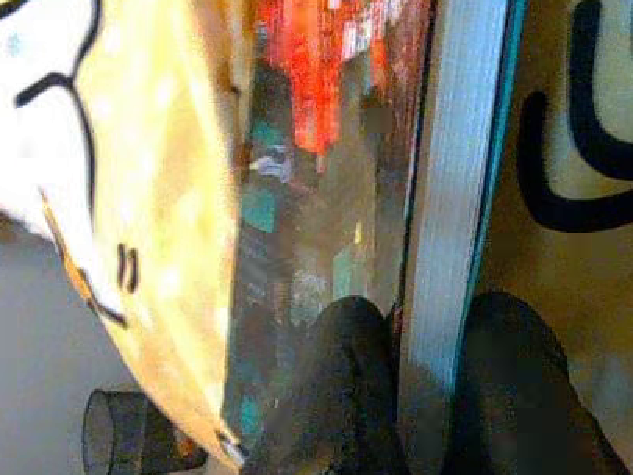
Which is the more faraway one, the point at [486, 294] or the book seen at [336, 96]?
The book seen at [336, 96].
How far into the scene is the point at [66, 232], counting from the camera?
30 cm.
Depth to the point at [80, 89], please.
26 cm.
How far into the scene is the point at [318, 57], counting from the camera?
15 cm.
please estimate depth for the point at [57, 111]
28 cm.
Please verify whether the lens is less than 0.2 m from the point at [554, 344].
Yes.
